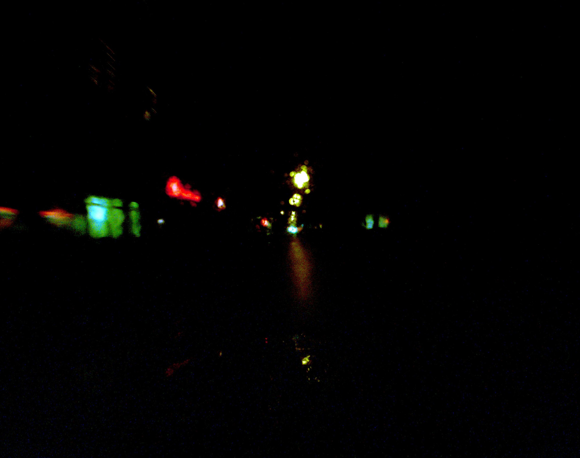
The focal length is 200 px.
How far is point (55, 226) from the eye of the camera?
7.97 m

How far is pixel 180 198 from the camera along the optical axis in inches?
516

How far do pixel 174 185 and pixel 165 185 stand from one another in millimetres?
760

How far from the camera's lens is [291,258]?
428 inches

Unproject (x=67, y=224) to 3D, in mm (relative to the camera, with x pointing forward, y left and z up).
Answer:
(8354, 9164, 280)

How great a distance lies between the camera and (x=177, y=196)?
499 inches

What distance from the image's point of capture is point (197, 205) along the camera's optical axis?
606 inches

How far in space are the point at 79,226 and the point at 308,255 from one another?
35.0 ft

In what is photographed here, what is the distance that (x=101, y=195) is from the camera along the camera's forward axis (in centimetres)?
950

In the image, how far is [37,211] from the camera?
226 inches

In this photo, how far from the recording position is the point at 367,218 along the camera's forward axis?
24919 millimetres

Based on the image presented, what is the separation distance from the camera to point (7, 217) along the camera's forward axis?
22.3 feet

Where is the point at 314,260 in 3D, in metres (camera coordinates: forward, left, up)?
(9.98, -1.17, -1.42)

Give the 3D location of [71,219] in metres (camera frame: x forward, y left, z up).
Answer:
(8.73, 9.43, 0.49)
